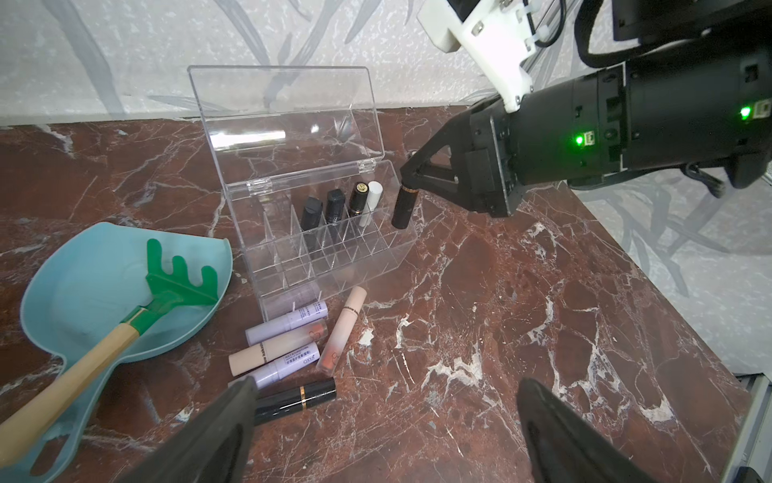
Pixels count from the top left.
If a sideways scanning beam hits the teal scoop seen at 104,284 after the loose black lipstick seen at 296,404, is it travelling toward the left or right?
Left
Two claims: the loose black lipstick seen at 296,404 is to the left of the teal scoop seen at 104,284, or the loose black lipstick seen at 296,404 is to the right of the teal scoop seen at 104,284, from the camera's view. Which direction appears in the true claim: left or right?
Right
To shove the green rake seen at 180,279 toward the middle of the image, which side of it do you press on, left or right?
Left
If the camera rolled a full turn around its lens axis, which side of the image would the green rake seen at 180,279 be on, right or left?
Left
